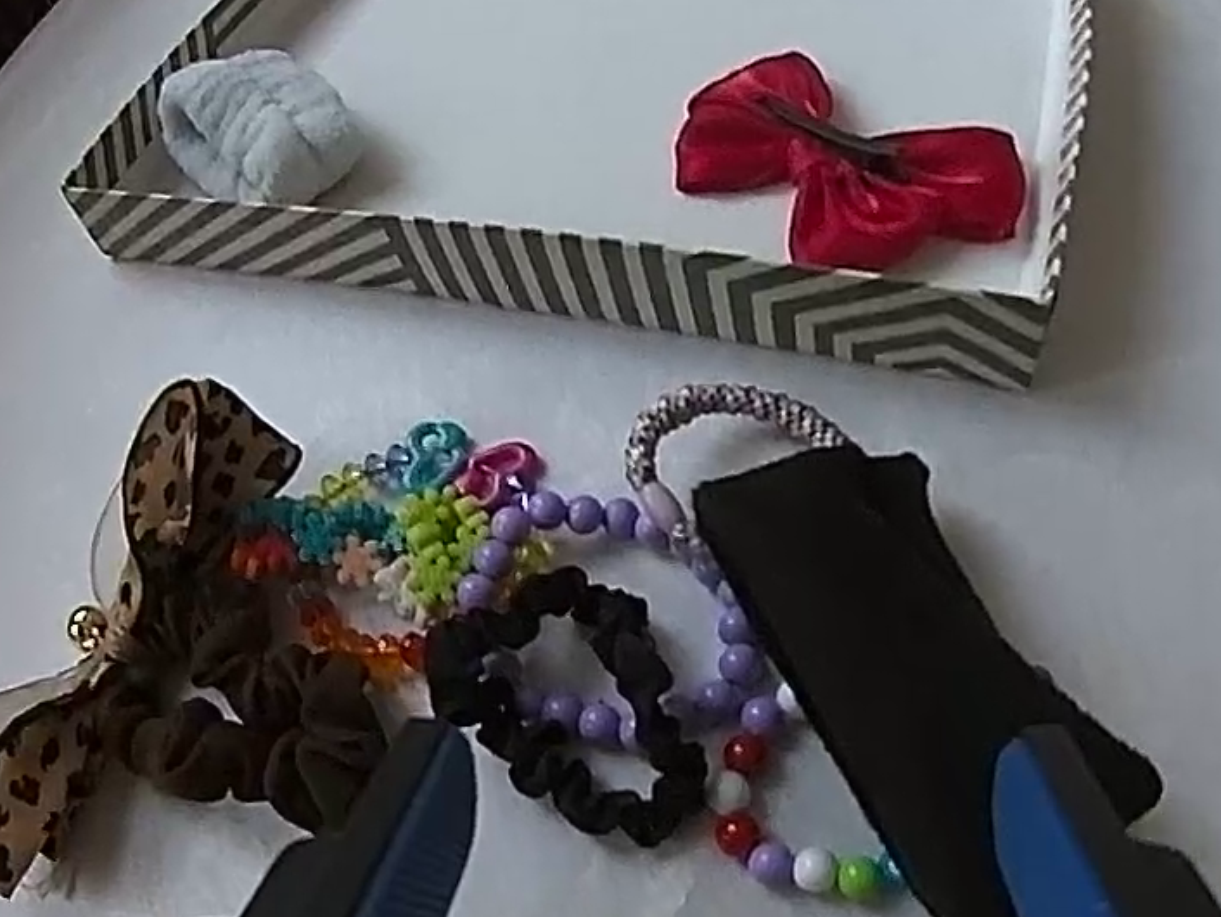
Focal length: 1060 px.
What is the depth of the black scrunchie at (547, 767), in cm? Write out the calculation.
Real span ≈ 5.7 cm
Edges: (514, 592), (607, 832)
Span in pixels = √((607 - 514)² + (832 - 592)²) = 257 px
Distance = focal length · real span / span in pixels = 1060 · 5.7 / 257 = 23.5 cm
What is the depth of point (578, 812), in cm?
21.3
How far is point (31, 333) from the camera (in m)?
0.32
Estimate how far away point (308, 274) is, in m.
0.31
